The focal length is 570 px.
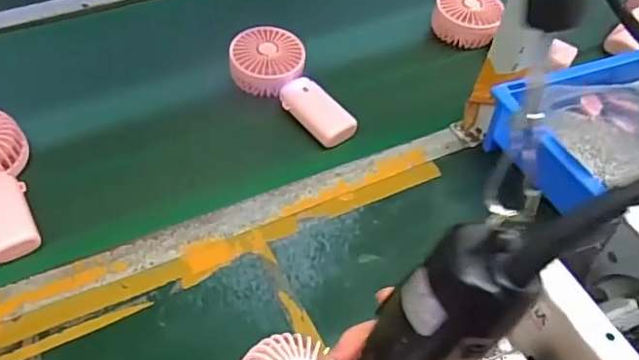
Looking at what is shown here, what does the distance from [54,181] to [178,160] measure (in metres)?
0.13

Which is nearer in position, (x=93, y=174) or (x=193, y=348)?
(x=193, y=348)

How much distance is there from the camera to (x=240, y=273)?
50.4cm

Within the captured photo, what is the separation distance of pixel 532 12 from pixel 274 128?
284 millimetres

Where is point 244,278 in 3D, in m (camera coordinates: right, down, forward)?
(-0.068, 0.089, 0.501)

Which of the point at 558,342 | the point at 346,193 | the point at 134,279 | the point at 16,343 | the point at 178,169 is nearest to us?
the point at 558,342

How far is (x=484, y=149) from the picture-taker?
621mm

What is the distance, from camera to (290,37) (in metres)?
0.67

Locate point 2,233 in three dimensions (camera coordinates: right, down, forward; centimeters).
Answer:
(-29.1, 4.8, 49.7)

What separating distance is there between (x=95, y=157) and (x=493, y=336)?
511mm

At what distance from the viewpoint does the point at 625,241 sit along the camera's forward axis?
384 millimetres

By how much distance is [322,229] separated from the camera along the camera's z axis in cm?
54.2

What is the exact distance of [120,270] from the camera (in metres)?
0.50

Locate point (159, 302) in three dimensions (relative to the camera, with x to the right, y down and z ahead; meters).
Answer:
(-0.139, 0.106, 0.478)

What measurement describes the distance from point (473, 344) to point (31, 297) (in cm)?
40.7

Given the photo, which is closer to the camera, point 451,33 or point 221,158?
point 221,158

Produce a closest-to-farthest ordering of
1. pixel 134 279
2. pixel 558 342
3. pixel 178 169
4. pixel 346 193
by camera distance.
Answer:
1. pixel 558 342
2. pixel 134 279
3. pixel 346 193
4. pixel 178 169

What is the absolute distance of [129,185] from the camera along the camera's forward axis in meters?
0.61

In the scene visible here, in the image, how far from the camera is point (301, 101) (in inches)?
24.81

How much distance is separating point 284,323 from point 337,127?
0.739 feet

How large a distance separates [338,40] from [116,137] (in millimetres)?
316

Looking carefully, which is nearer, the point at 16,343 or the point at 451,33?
the point at 16,343

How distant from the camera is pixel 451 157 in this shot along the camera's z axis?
615mm
